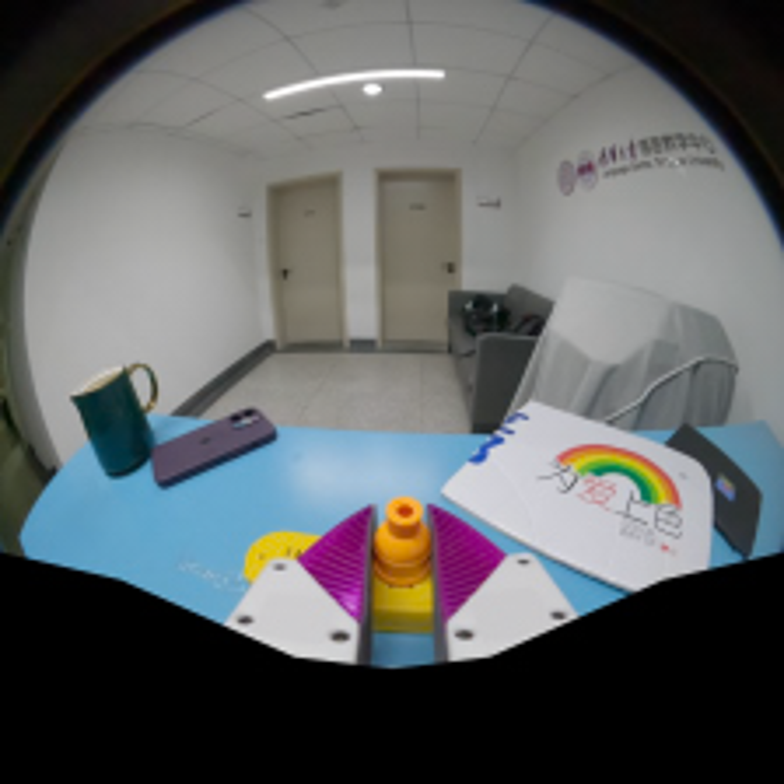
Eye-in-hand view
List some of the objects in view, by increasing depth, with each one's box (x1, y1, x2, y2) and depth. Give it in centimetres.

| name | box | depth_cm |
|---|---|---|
| yellow block | [374, 578, 434, 634] | 13.5 |
| yellow disc | [245, 532, 318, 581] | 16.8 |
| white rainbow book | [441, 402, 714, 592] | 20.0 |
| purple smartphone | [154, 410, 276, 486] | 28.9 |
| gray sofa | [448, 284, 553, 434] | 150.6 |
| black bag | [508, 315, 546, 336] | 184.0 |
| black bag | [462, 294, 508, 336] | 238.2 |
| beige door | [378, 172, 458, 346] | 294.7 |
| beige door | [270, 178, 343, 346] | 329.0 |

